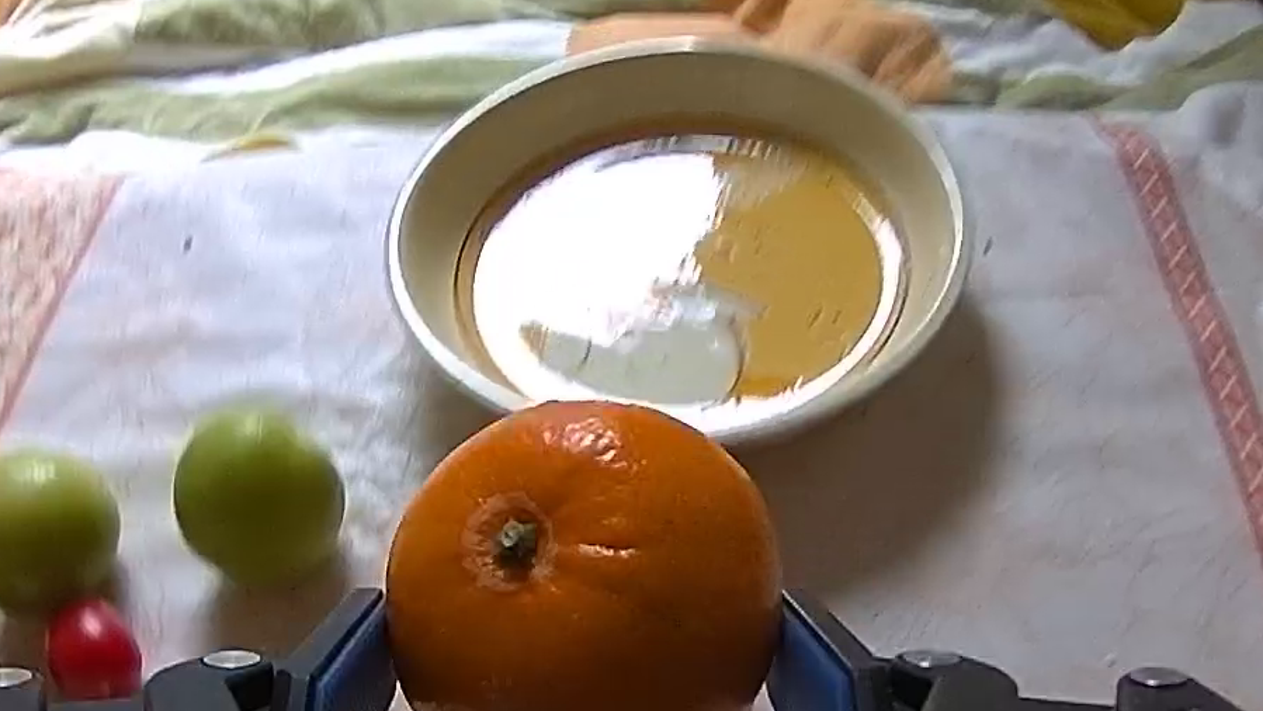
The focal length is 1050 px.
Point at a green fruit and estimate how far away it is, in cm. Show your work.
Location: (257, 491)
Edges: (186, 444), (331, 552)
Size in the image = sqrt((331 - 186)^2 + (552 - 444)^2) = 181 px
Real size: about 5.4 cm
Depth = focal length * real size / size in the image = 1050 * 5.4 / 181 = 31.3 cm
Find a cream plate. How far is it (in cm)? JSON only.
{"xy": [725, 236], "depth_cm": 38.1}
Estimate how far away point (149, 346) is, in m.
0.394
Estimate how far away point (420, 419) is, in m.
0.353
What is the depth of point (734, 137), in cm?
41.5
